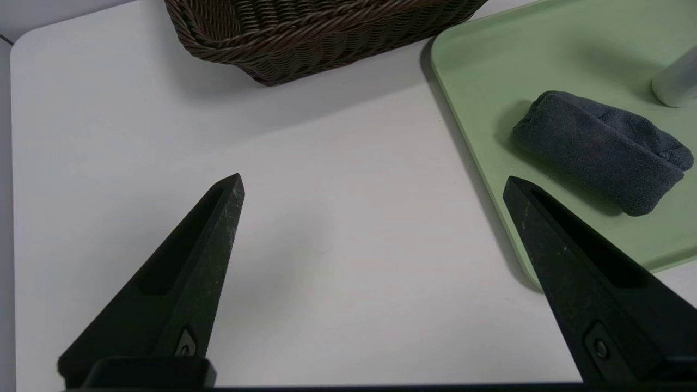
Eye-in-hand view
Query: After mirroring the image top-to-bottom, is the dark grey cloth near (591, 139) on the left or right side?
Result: right
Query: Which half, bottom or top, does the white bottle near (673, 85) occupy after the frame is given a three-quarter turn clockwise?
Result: top
